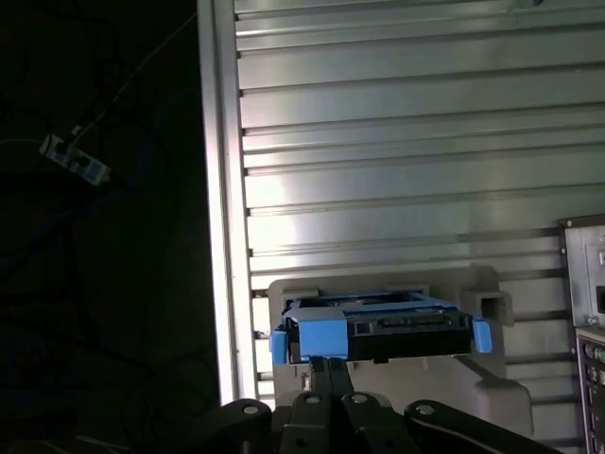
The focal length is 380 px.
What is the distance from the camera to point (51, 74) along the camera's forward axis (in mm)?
1223

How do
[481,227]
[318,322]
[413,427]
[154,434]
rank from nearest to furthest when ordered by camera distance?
[413,427] → [318,322] → [481,227] → [154,434]

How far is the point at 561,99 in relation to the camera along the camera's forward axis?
364 mm

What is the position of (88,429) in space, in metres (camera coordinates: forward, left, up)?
(1.184, 0.685, -0.634)

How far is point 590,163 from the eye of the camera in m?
0.361

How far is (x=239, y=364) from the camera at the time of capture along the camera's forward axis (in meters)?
0.364

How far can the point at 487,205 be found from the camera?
0.362 meters

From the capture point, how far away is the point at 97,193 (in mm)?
1204

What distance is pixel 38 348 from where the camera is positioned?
1.189m

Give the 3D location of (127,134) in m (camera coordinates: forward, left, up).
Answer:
(1.212, 0.572, 0.317)

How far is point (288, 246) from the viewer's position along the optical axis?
365 mm

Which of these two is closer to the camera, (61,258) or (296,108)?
(296,108)

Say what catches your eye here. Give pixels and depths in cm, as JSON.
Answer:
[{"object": "ribbed metal table", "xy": [397, 141], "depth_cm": 36.6}, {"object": "grey holder", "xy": [487, 374], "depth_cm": 23.9}]

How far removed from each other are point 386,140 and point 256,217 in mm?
148

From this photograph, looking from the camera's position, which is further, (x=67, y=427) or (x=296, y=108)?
(x=67, y=427)

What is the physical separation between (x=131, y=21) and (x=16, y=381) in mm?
1236

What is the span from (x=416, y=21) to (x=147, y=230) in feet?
3.437

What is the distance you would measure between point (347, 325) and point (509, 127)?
28.4 cm
